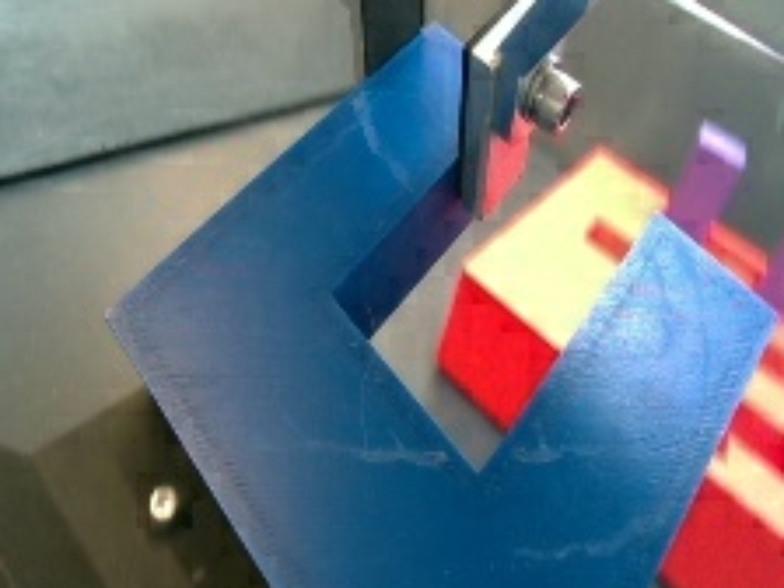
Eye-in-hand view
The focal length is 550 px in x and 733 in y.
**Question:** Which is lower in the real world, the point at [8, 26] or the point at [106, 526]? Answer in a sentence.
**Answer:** Of the point at [8, 26] and the point at [106, 526], the point at [106, 526] is lower.

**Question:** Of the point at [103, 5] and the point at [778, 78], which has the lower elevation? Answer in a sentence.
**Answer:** The one that's lower is the point at [103, 5].

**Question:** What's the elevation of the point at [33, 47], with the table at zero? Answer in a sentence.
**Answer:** The point at [33, 47] is 43 mm above the table.

